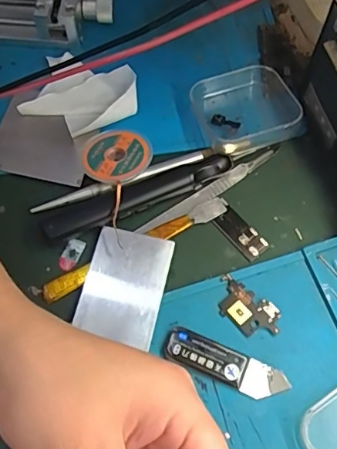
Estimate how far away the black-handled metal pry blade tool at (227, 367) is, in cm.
26.2
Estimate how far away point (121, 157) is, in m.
0.30
